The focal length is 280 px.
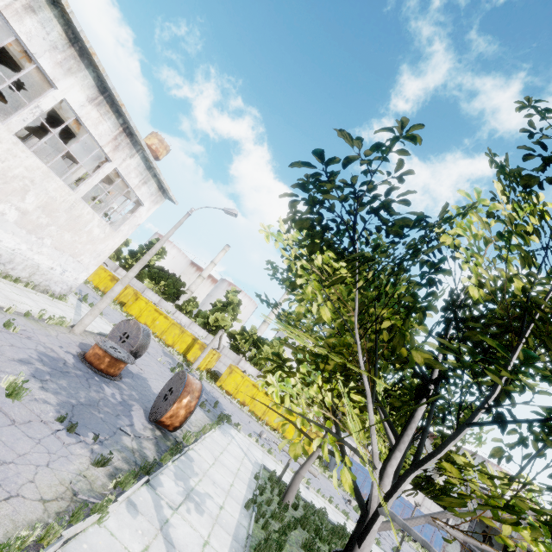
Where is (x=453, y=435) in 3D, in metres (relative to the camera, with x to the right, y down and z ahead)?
(2.00, 1.79, 3.11)

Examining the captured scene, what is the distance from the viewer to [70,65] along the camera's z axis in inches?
452

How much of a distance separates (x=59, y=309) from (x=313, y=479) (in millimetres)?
20495

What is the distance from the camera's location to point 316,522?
12055 millimetres

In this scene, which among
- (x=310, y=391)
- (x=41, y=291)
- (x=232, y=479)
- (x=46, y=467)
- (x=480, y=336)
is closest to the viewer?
(x=480, y=336)

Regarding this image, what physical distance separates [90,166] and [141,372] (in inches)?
519

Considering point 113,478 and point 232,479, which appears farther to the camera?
point 232,479

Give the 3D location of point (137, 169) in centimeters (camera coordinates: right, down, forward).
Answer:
(-854, -657, 1703)

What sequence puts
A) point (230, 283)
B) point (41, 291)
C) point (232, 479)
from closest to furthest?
point (232, 479)
point (41, 291)
point (230, 283)

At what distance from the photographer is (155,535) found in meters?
5.71

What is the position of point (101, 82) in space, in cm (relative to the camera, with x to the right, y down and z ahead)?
(-808, -896, 1277)

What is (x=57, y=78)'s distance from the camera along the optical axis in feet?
37.2

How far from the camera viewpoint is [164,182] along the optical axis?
1889 centimetres

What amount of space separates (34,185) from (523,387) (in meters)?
18.4

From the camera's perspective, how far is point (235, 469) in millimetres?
11859

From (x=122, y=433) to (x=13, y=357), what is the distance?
388 centimetres

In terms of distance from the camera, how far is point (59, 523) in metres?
4.58

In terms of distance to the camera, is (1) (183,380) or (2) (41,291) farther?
(2) (41,291)

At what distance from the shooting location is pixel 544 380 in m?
2.03

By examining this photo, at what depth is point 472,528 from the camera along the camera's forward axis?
8430mm

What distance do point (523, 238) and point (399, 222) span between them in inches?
36.3

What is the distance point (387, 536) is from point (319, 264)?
2576cm

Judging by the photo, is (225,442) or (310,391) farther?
(225,442)
